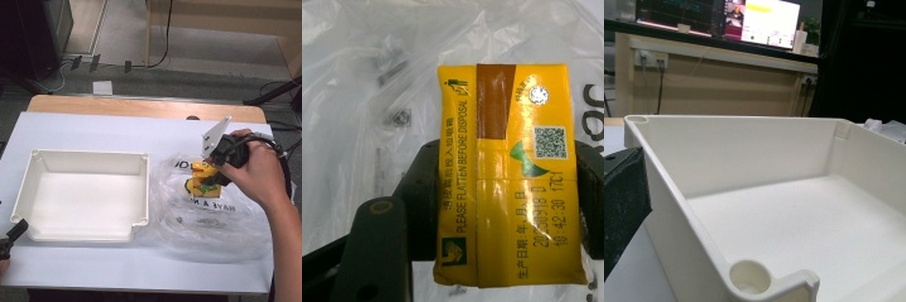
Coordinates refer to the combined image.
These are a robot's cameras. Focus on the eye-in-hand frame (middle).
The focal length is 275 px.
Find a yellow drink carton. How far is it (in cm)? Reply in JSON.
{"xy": [506, 170], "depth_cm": 8.1}
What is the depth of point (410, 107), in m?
0.221
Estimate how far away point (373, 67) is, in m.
0.186
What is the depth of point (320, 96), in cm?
16.2
